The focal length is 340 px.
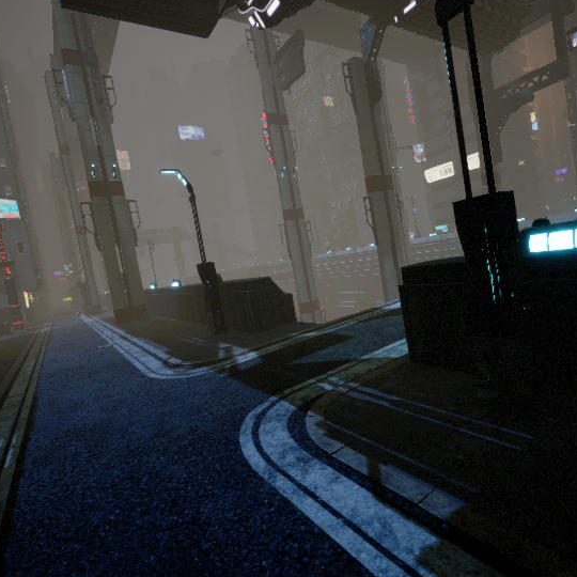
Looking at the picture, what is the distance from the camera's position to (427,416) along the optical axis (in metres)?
5.10

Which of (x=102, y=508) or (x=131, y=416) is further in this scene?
(x=131, y=416)

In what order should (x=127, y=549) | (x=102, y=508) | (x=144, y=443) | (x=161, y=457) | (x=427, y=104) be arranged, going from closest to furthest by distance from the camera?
(x=127, y=549)
(x=102, y=508)
(x=161, y=457)
(x=144, y=443)
(x=427, y=104)

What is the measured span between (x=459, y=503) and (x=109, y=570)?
3397 millimetres

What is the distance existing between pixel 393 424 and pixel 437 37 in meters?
28.4

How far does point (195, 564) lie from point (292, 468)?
1.52 m

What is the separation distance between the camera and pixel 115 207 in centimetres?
2363

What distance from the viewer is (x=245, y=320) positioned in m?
13.2

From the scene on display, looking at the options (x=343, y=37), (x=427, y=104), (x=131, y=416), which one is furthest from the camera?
(x=427, y=104)

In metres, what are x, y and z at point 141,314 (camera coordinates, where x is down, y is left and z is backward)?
(1.87, 10.70, -24.47)

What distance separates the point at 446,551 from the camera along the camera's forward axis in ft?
9.73

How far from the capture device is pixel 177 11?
13673mm

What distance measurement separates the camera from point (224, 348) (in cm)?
1132

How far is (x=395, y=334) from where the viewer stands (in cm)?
958

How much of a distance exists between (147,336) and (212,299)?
16.8 ft

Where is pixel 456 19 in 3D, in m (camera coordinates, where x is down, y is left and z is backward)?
(-17.57, -10.95, -22.22)

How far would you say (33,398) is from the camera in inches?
367

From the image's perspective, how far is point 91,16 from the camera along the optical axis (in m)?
31.0

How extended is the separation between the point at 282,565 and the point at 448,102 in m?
58.1

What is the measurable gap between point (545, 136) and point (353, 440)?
312 feet

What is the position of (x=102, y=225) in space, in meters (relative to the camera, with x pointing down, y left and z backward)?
(-4.35, 12.97, -23.10)

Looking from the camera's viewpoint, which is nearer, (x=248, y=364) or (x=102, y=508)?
(x=102, y=508)

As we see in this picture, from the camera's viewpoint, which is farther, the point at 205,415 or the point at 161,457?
the point at 205,415
